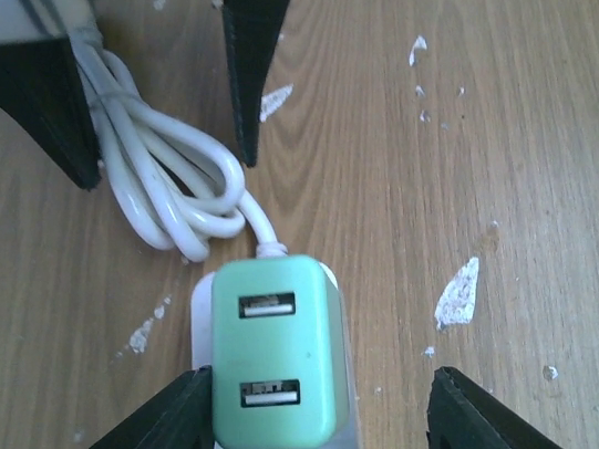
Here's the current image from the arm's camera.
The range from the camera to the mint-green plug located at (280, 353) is 88 mm.
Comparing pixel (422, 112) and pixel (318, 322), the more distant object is pixel (422, 112).
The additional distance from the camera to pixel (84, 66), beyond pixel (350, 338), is 28 mm.
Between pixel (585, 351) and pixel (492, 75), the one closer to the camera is pixel (585, 351).
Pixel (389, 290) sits 163 mm from the camera.
